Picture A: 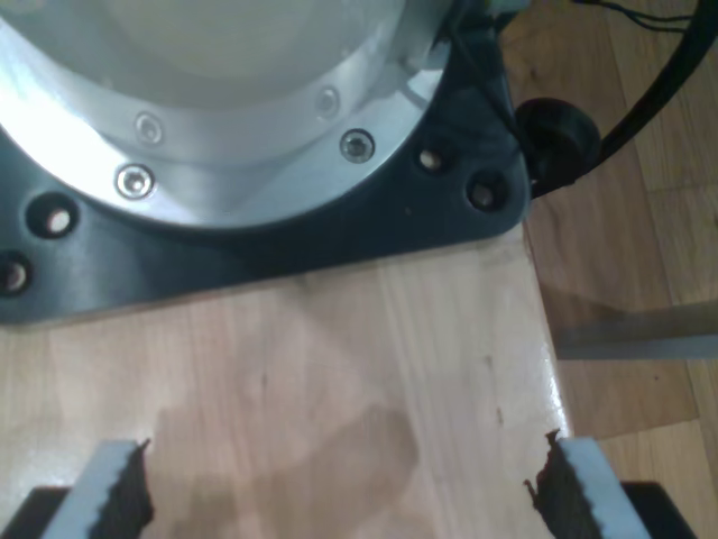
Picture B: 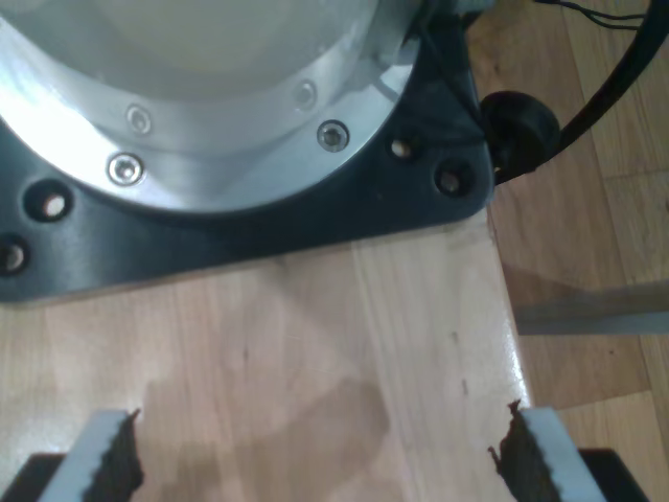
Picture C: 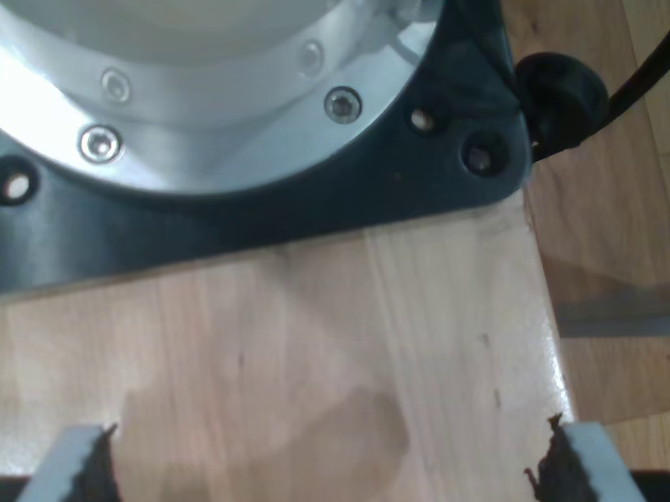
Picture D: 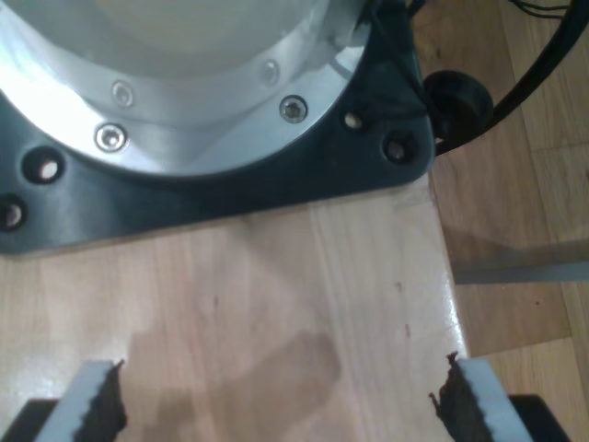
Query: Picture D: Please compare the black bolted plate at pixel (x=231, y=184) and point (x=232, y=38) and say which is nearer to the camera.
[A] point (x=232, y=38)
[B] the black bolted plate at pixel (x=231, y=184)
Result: A
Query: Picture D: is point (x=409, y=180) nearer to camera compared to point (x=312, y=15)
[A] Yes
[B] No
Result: B
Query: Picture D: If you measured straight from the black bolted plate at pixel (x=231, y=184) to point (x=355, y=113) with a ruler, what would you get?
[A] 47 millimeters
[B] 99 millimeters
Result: A
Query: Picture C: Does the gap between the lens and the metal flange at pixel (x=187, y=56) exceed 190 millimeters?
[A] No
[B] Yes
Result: A
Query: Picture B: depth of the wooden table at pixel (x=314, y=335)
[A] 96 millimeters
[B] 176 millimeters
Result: B
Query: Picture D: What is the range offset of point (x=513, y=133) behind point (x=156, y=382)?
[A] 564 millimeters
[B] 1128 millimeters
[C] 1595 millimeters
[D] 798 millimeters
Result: D
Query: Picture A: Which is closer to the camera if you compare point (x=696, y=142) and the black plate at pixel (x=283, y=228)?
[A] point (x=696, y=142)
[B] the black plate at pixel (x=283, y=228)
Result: B
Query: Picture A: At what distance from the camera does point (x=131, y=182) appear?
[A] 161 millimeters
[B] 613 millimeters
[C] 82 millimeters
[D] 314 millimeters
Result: A
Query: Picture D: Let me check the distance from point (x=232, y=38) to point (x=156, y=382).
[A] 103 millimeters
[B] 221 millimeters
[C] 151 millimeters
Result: A
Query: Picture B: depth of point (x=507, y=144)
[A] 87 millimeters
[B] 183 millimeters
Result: B
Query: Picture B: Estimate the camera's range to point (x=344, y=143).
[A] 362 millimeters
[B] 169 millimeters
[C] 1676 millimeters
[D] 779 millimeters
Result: B
